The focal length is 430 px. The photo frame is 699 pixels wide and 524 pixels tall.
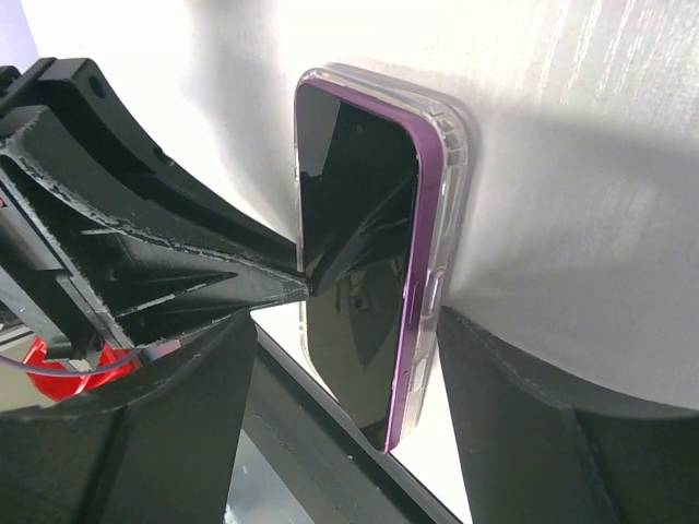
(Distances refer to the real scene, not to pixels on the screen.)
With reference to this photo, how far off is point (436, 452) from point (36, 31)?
66.1 centimetres

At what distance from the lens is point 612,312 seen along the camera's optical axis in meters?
0.103

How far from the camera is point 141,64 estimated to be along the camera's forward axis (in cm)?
28.6

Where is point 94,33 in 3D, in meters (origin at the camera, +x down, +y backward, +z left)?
(-0.189, -0.341, 0.207)

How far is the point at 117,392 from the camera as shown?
0.258 ft

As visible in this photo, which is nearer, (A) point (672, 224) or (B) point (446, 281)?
(A) point (672, 224)

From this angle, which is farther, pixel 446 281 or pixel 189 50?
pixel 189 50

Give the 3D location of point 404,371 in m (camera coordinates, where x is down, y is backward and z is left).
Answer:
(0.039, -0.159, -0.020)

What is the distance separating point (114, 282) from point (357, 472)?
172 millimetres

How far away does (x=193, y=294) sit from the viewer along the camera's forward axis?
0.180 metres

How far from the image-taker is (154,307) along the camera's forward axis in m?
0.184

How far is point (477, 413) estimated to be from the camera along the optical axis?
105mm

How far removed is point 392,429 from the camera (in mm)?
179

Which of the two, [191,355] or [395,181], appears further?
[395,181]

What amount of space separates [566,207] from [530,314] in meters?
0.034

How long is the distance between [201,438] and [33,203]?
9.0cm

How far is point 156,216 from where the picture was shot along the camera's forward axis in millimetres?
151

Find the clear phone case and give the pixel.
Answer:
(448, 197)
